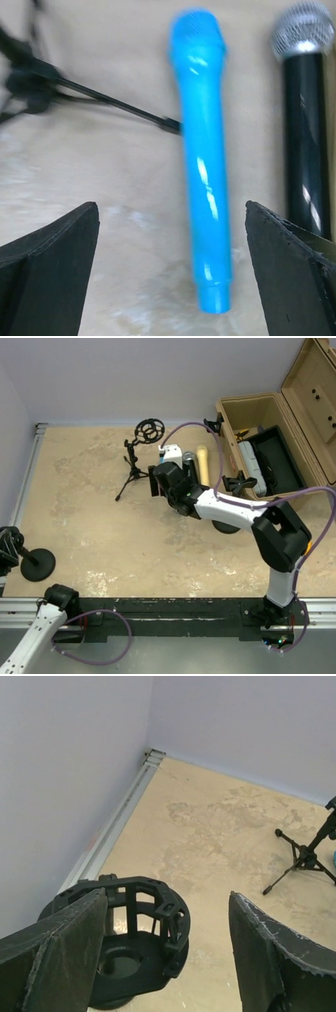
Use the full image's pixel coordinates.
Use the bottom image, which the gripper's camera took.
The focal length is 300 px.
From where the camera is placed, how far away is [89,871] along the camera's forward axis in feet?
1.977

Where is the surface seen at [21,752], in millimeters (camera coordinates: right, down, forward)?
(-180, -114, 382)

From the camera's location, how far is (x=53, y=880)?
568 mm

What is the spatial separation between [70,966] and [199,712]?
791 mm

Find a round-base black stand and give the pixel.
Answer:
[146,950]

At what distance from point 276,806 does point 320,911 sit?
310 millimetres

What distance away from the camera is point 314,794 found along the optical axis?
0.842 meters

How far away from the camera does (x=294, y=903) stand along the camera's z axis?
60.8 cm

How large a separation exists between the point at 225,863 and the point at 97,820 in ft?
0.997

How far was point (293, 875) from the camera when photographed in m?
0.655

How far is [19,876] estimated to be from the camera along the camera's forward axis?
0.462 m

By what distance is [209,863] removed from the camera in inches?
25.38

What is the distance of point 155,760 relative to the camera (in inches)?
34.51

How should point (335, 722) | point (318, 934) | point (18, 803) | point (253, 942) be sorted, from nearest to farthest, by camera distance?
point (253, 942)
point (18, 803)
point (318, 934)
point (335, 722)

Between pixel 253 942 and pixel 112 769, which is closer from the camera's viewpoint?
pixel 253 942

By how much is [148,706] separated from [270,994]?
83.4 cm

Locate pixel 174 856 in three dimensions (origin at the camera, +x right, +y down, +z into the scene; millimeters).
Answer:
(14, 28, 643)

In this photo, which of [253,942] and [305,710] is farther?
[305,710]
